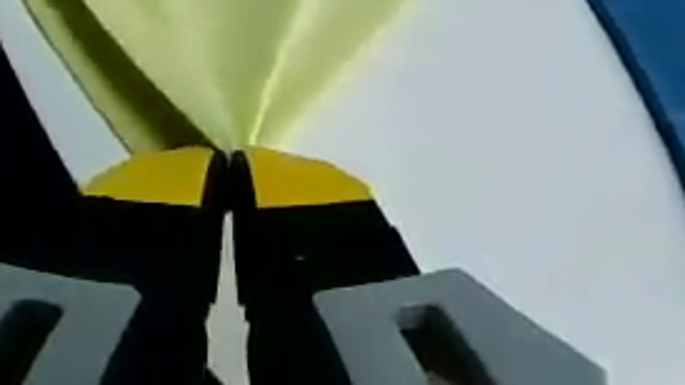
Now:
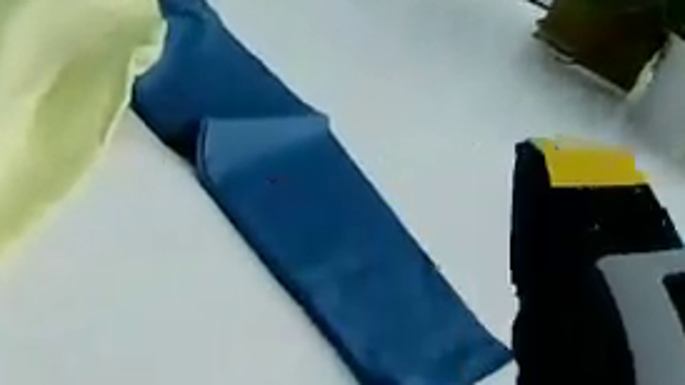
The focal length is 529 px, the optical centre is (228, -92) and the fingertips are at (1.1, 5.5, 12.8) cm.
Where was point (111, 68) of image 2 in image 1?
out of view
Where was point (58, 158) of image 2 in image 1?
out of view
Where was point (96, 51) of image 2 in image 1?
out of view
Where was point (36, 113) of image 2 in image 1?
out of view
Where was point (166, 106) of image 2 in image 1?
out of view
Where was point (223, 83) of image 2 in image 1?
out of view
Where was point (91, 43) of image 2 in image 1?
out of view
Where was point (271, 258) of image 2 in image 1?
[643, 80]
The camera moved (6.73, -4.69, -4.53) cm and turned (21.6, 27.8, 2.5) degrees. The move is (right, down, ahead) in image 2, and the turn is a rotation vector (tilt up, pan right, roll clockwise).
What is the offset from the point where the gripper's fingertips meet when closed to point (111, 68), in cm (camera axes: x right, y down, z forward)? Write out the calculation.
In image 1: out of view, so can't triangulate
Depth by eye: about 32.1 cm
Right of the camera: about -7.5 cm
Down from the camera: about 10.2 cm
From the fingertips = (right, down, depth) - fingertips = (-7.5, 10.2, 32.1) - (1.1, 5.5, 12.8) = (-8.6, 4.7, 19.3) cm
Between the fingers? no
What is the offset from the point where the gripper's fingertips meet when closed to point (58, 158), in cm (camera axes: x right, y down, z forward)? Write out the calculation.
In image 1: out of view, so can't triangulate
Depth by eye: about 24.0 cm
Right of the camera: about -8.7 cm
Down from the camera: about 12.9 cm
From the fingertips = (right, down, depth) - fingertips = (-8.7, 12.9, 24.0) - (1.1, 5.5, 12.8) = (-9.8, 7.4, 11.2) cm
Between the fingers? no
